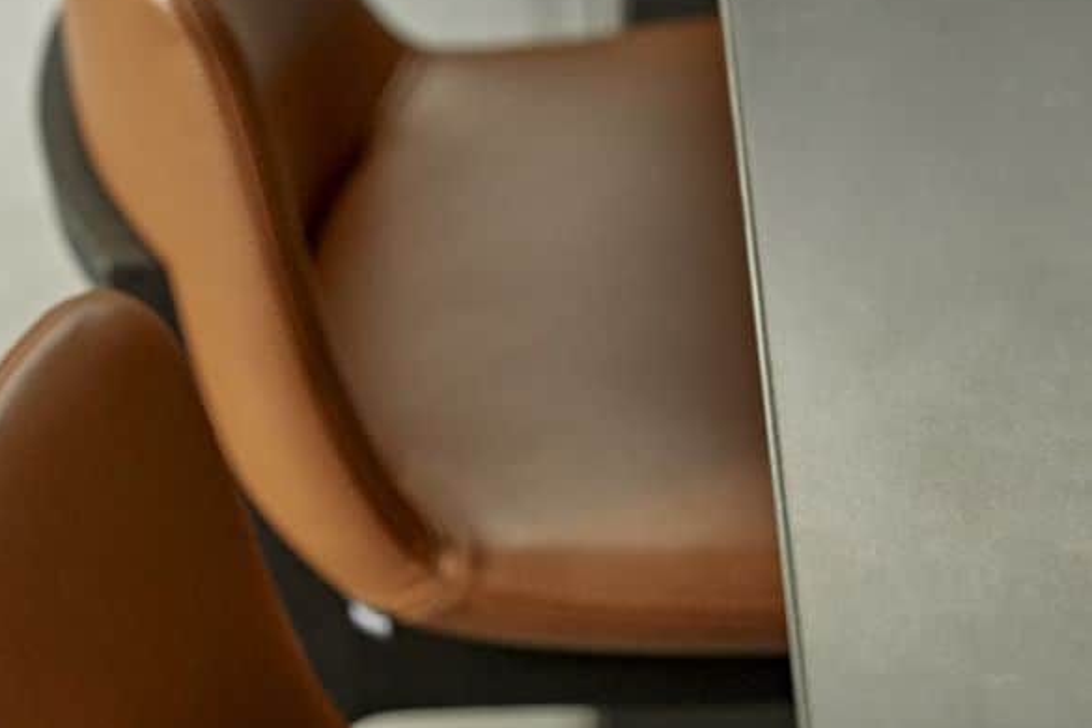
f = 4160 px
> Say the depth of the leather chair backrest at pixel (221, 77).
7.5 ft
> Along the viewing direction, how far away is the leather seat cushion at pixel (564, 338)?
8.5 ft
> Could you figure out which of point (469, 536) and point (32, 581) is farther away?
point (469, 536)
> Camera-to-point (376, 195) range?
9.1 ft
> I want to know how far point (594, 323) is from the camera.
8.6 ft
